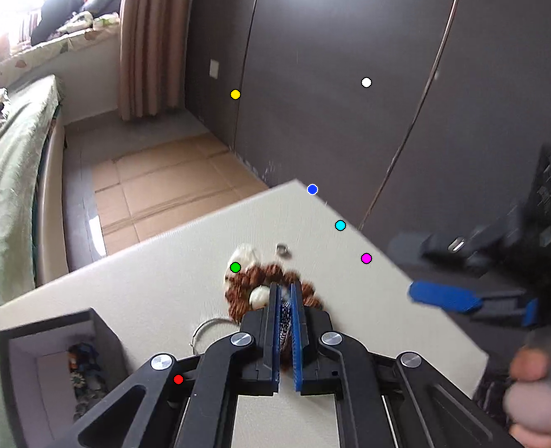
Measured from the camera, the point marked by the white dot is 0.564 m away.
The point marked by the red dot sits 0.064 m from the camera.
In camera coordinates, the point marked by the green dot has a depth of 0.250 m.
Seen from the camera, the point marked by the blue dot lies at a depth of 0.879 m.
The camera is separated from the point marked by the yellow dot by 1.045 m.
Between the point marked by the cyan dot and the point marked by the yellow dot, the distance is 0.970 m.
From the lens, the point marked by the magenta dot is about 0.289 m away.
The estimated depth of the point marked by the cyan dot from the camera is 0.320 m.
